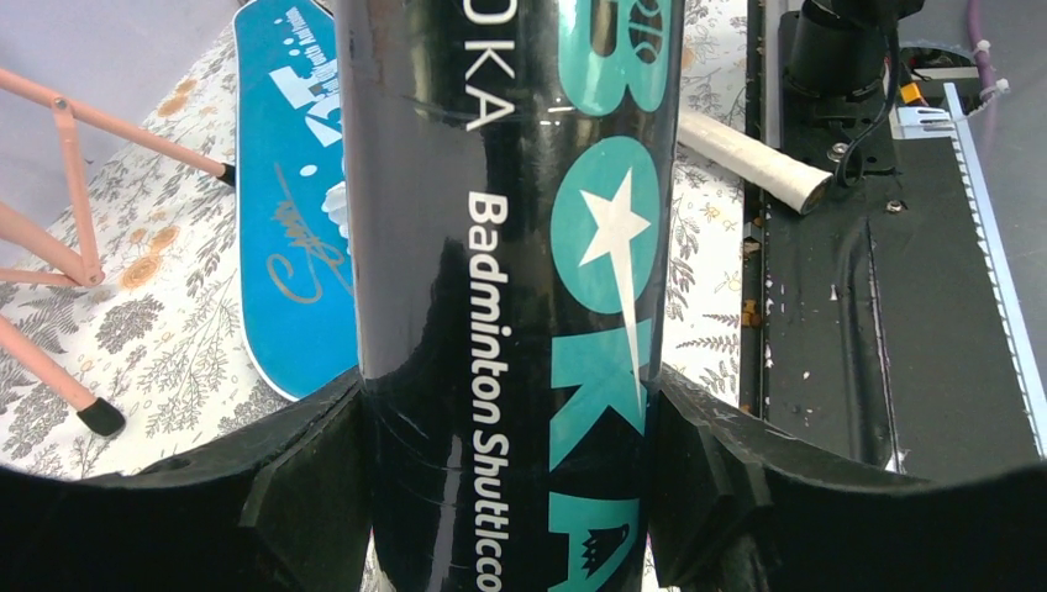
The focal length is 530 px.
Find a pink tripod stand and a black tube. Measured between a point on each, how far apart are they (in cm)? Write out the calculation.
Pink tripod stand: at (78, 265), depth ≈ 44.4 cm
Black tube: at (510, 99), depth ≈ 7.3 cm
Difference across the image ≈ 37.7 cm
Depth difference = 44.4 - 7.3 = 37.1 cm
Straight-line distance = √(difference across the image² + depth difference²) = √(37.7² + 37.1²) = 52.9 cm
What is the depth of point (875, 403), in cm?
27.9
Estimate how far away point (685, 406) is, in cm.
10.5
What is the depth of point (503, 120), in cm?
7.4
